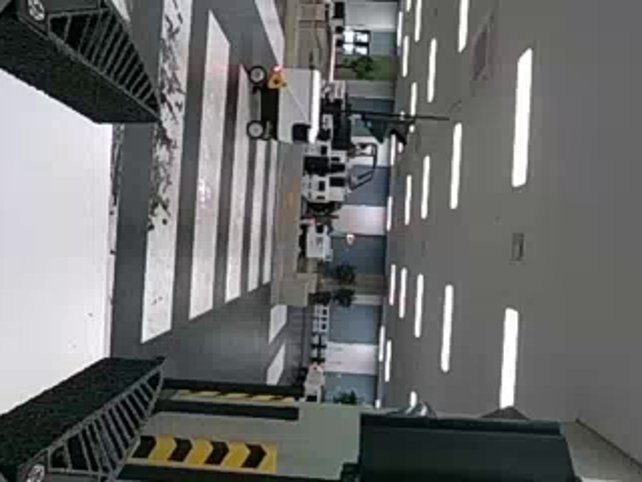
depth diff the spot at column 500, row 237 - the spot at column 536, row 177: 0.73 metres
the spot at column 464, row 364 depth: 5.44 metres
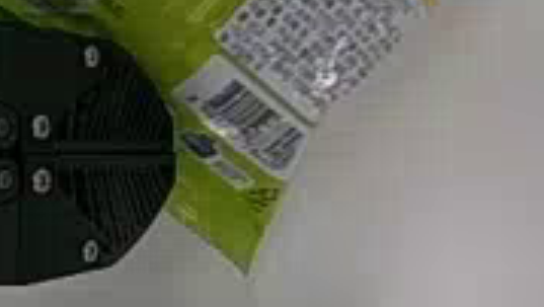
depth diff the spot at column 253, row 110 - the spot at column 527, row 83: -0.05 metres
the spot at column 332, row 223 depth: 0.26 metres
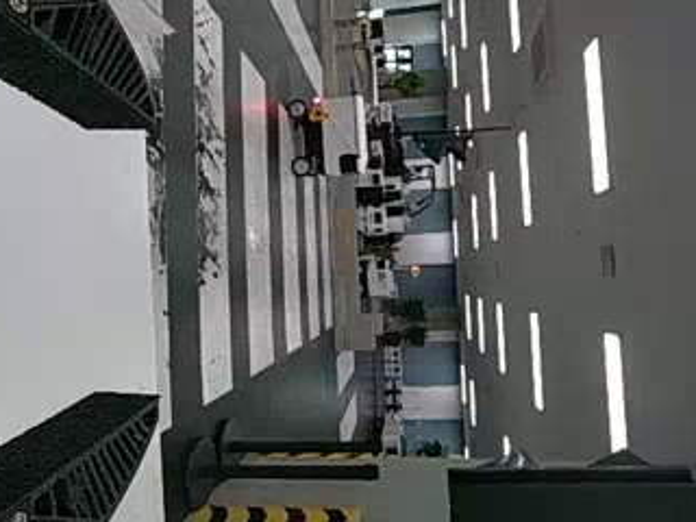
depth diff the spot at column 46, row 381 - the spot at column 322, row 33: -6.19 metres
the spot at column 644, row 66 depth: 3.20 metres
